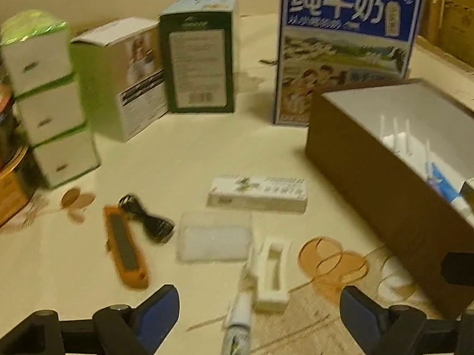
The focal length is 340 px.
Suppose the lens faces north horizontally: is the blue milk carton seen at [347, 41] more to the west or east of the image centre?
a: east
b: west
Answer: a: east
The blue milk carton seen at [347, 41] gets reached by a sideways scan starting at the image centre if the scan goes which way, left or right?
a: right
b: left
Answer: a: right
